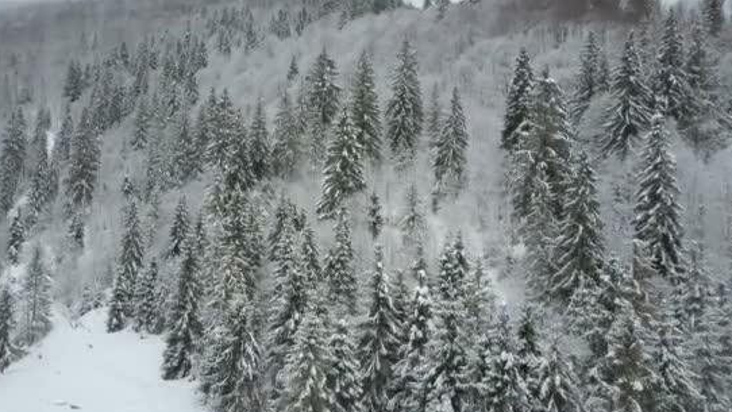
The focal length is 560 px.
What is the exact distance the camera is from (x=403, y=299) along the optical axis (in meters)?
32.5

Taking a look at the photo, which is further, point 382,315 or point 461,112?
point 461,112

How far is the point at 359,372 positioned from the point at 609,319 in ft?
42.2

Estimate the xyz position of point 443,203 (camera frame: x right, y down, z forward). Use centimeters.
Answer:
(797, -27, 5831)

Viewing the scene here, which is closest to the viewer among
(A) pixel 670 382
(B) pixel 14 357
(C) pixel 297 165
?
(A) pixel 670 382

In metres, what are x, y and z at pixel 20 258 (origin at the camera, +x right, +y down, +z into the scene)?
(-47.55, 7.26, 76.59)

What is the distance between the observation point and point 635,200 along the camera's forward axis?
45282mm

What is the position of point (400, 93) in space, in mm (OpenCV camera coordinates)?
(3877, -12684, 64034)

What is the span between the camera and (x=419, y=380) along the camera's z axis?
28.5 m

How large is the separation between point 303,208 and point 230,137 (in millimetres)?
14680

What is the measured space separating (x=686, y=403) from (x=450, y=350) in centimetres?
987

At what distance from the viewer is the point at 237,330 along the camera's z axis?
3330 cm

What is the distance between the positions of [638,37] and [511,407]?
228ft

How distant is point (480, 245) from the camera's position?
53.6m

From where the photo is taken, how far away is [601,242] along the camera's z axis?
3690 centimetres

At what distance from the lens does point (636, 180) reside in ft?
165

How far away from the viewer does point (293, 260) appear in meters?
34.9

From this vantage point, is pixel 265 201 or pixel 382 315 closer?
pixel 382 315

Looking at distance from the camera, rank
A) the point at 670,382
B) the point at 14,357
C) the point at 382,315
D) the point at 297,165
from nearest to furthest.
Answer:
the point at 670,382, the point at 382,315, the point at 14,357, the point at 297,165

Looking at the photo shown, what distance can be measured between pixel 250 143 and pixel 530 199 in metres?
31.3

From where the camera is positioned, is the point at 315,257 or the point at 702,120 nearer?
the point at 315,257

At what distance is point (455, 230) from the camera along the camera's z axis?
5475cm

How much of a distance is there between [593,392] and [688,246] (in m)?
21.1
